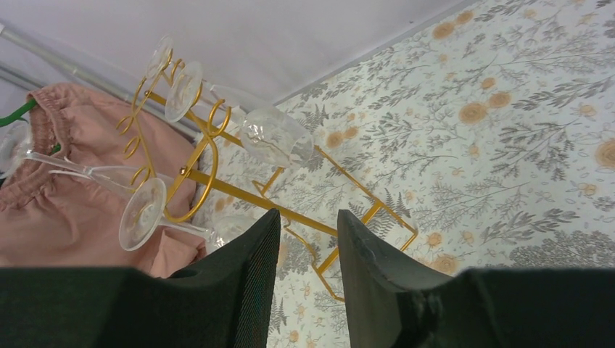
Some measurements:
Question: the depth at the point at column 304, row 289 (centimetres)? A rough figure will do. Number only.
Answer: 55

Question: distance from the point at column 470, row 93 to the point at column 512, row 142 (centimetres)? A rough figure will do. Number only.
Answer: 11

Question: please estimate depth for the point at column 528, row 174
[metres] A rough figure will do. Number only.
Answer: 0.41

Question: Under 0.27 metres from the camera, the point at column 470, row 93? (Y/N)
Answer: N

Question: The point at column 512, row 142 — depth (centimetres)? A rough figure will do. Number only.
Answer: 44

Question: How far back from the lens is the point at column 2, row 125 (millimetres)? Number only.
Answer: 586

